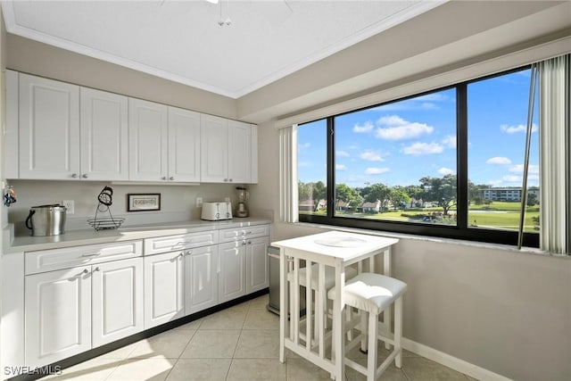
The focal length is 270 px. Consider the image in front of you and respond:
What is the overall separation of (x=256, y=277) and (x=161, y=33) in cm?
255

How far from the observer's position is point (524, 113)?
1762 millimetres

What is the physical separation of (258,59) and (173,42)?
2.33 ft

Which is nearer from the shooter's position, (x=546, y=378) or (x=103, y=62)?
(x=546, y=378)

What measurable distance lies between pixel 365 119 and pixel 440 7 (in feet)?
3.48

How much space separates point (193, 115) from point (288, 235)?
5.70ft

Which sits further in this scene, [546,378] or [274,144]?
[274,144]

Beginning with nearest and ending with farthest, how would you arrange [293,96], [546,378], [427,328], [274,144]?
[546,378], [427,328], [293,96], [274,144]

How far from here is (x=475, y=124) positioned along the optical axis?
195 cm

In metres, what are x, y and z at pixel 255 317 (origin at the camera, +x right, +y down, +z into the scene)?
(-0.30, 1.28, 2.70)

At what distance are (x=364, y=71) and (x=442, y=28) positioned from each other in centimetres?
56

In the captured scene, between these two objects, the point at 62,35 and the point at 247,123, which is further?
the point at 247,123

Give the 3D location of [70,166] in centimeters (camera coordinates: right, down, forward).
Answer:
(-176, -20, 219)

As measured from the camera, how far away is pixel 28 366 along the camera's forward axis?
1759 mm

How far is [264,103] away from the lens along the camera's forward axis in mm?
2988

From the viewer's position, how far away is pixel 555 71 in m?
1.54

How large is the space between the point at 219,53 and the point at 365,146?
1583 mm

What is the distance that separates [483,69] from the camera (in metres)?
1.77

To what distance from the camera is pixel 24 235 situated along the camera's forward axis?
2145mm

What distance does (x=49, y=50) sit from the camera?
2.13 m

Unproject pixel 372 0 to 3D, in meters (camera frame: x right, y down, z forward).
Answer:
(0.54, -1.19, 1.68)

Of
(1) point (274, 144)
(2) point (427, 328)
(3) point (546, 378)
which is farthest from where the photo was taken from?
(1) point (274, 144)

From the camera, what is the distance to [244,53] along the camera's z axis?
7.61 feet
